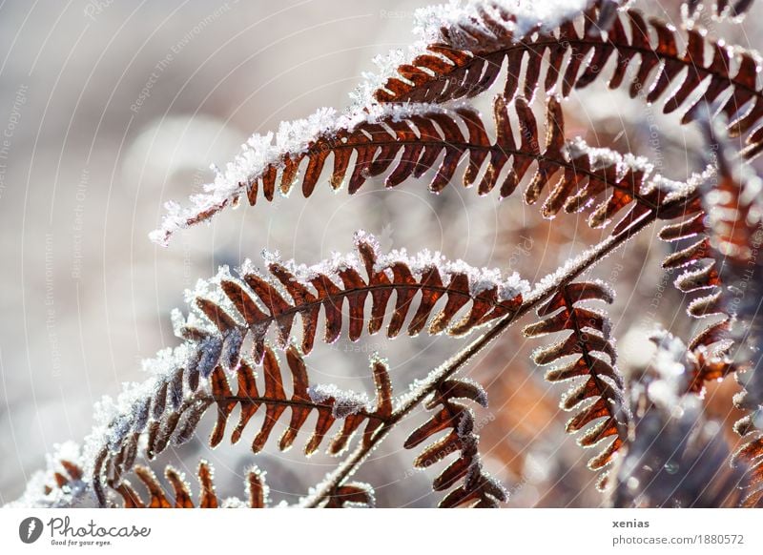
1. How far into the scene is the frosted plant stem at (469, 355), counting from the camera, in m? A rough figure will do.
About 0.11 meters.
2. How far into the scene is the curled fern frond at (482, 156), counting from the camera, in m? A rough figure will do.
About 0.11 meters.
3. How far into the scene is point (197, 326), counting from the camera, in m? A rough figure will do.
About 0.11 meters.
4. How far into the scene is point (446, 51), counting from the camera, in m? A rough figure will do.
About 0.11 meters.
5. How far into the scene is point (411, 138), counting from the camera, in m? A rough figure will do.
About 0.11 meters.
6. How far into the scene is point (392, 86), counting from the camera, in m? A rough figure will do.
About 0.11 meters.
